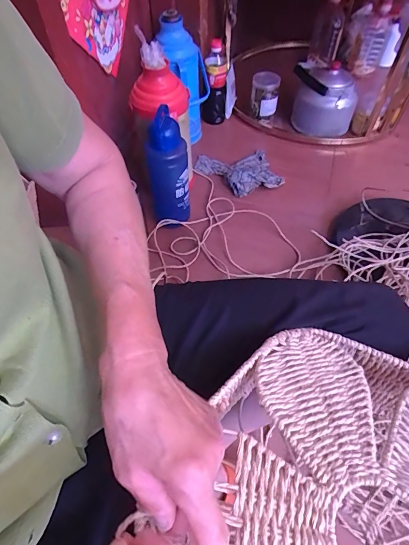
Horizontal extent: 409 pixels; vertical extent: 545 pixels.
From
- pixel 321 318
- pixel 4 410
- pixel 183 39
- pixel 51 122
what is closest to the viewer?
pixel 4 410

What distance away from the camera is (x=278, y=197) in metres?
1.043

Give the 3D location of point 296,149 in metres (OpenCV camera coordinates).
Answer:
(0.304, -0.410, 1.146)

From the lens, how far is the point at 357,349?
14.60 inches

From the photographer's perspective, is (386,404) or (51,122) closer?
(51,122)

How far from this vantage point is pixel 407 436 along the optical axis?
0.312 m

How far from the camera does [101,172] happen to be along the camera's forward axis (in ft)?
1.029

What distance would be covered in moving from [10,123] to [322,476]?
0.368 metres

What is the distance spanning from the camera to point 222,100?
114.6cm

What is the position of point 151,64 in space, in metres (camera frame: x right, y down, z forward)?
(-0.117, -0.462, 0.765)

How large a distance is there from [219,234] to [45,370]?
72.6cm

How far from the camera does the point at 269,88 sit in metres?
1.110

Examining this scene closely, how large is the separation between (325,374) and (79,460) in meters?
0.239

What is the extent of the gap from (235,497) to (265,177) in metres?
0.931

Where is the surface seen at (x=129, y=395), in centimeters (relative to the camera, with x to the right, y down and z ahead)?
(-4.9, 8.1, 22.6)

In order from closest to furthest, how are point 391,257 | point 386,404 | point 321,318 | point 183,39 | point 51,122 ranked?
point 51,122
point 321,318
point 386,404
point 391,257
point 183,39

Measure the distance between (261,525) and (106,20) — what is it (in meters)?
0.998

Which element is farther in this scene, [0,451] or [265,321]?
[265,321]

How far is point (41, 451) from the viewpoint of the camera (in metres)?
0.277

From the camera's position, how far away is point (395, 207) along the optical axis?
95.7 centimetres

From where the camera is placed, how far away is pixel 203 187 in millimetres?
1070

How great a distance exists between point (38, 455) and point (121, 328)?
13.1 centimetres
